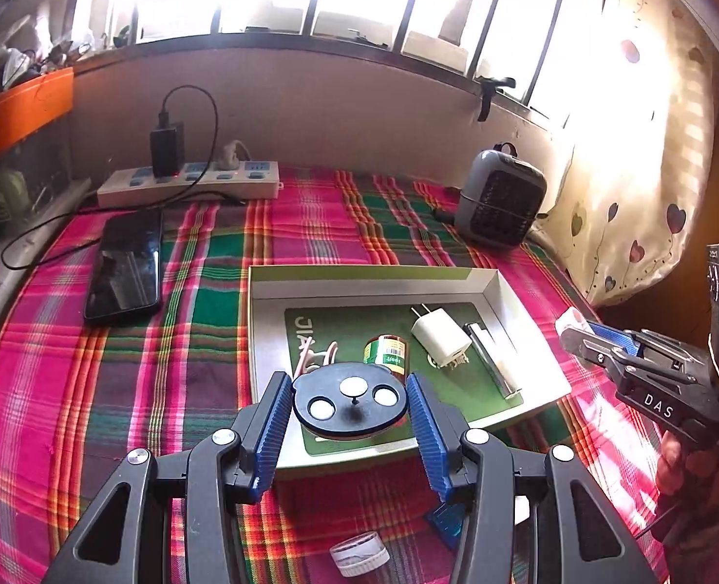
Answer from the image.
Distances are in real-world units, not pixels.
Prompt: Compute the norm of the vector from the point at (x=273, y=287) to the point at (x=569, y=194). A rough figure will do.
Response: 63 cm

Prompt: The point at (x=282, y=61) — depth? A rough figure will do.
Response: 33 cm

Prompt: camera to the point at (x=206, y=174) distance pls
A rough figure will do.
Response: 33 cm

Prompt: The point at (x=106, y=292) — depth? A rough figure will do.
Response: 19 cm

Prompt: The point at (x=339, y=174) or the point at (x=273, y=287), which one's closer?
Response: the point at (x=273, y=287)

